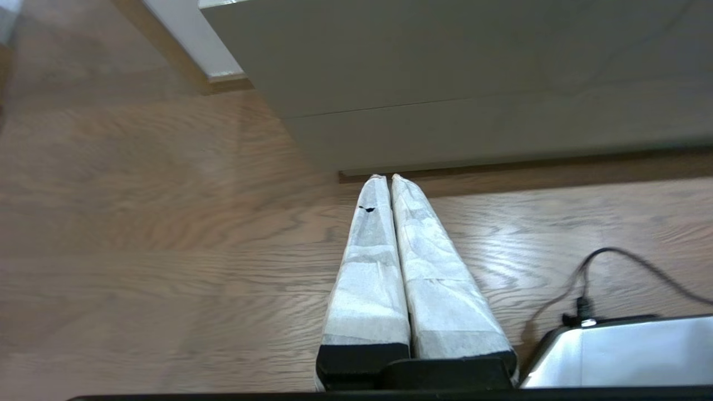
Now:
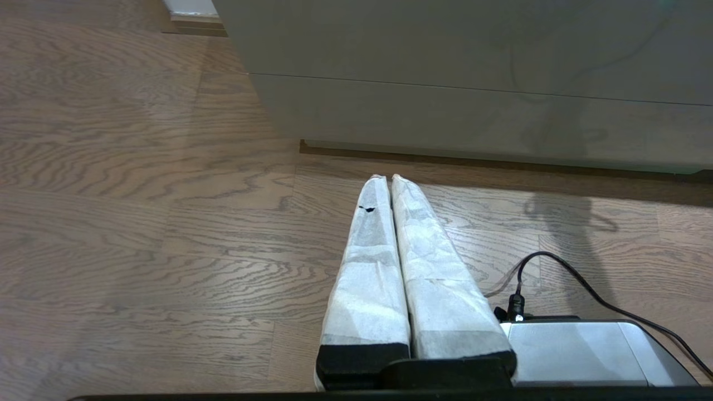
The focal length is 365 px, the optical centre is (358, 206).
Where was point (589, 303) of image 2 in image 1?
[673, 298]
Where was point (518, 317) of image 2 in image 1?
[588, 322]
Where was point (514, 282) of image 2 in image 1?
[581, 284]
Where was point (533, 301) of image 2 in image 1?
[606, 302]
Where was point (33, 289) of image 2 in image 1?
[121, 342]
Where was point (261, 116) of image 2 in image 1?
[299, 155]
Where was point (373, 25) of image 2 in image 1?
[385, 55]
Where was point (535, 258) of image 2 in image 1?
[600, 256]
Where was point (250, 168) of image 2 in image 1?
[295, 205]
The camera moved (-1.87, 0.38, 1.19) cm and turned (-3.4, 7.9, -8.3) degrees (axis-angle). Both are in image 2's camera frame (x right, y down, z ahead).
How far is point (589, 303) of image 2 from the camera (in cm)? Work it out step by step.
In image 1: (673, 298)
Lens distortion: small
With the camera's turn undone = (673, 298) rotated by (3.4, -7.9, 8.3) degrees = (578, 304)
Shift in x = 578 - 589 = -11 px
Pixels from centre = 578 - 358 = 220 px
Depth = (focal length * move right - pixels from centre * move ahead) / shift = (365 * (-1.87) - 220 * 1.19) / (-11) = (-682.55 - 261.8) / (-11) = -944.35 / (-11) = 85.9 cm
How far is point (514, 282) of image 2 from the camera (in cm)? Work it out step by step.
In image 1: (581, 284)
Lens distortion: small
With the camera's turn undone = (581, 284) rotated by (3.4, -7.9, 8.3) degrees = (504, 283)
Shift in x = 504 - 514 = -10 px
Pixels from centre = 504 - 358 = 146 px
Depth = (focal length * move right - pixels from centre * move ahead) / shift = (365 * (-1.87) - 146 * 1.19) / (-10) = (-682.55 - 173.74) / (-10) = -856.29 / (-10) = 85.6 cm
